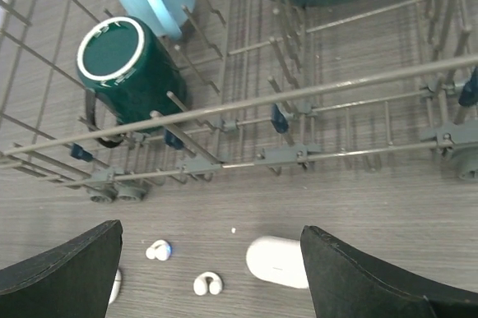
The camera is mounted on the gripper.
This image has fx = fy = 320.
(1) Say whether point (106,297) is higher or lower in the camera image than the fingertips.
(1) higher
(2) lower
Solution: 2
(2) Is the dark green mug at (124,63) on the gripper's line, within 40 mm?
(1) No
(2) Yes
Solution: 1
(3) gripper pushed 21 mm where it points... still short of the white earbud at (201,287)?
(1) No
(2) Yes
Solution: 2
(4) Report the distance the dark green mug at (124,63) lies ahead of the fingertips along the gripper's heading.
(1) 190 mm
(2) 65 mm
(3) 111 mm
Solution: 1
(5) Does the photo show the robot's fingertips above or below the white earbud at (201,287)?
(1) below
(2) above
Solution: 2
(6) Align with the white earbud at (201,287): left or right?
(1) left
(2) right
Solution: 1
